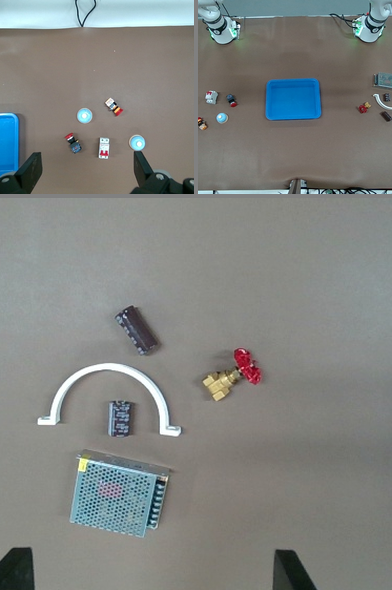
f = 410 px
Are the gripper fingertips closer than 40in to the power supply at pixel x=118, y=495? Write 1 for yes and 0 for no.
1

